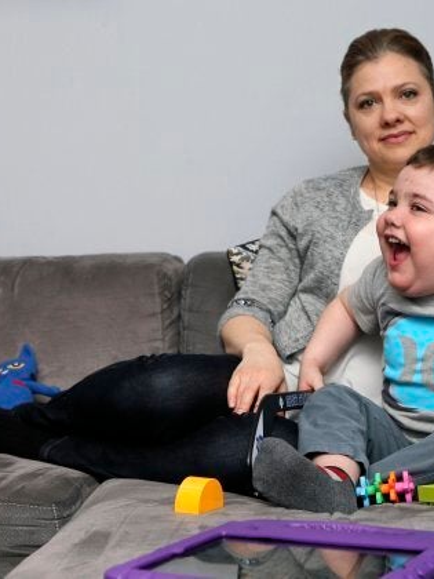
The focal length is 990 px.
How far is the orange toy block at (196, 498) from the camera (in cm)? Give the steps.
Edges: (174, 499), (224, 499)
Real size: about 6.6 cm
Size in pixels = 224 - 174 = 50 px
Distance from the camera = focal length * real size / size in pixels = 990 * 6.6 / 50 = 130.7 cm
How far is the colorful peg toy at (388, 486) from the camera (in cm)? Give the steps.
Edges: (355, 492), (415, 486)
Real size: about 8.2 cm
Size in pixels = sqrt((415 - 355)^2 + (492 - 486)^2) = 60 px
Distance from the camera = focal length * real size / size in pixels = 990 * 8.2 / 60 = 135.3 cm
